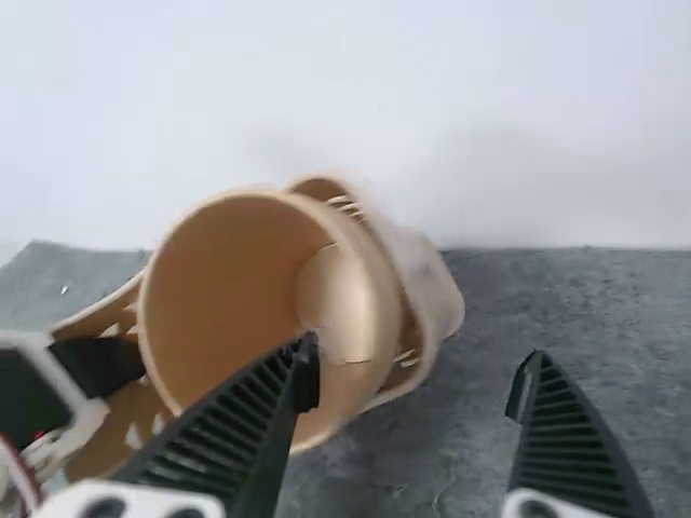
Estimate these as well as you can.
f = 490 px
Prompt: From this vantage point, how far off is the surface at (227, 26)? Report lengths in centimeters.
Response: 28.0

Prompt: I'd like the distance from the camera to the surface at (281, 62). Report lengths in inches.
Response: 11.5

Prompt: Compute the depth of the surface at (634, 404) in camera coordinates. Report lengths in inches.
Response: 9.8

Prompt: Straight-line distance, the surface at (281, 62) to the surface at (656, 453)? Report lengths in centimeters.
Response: 28.5

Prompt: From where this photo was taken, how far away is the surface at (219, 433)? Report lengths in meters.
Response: 0.091

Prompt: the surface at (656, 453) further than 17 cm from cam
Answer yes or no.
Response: yes

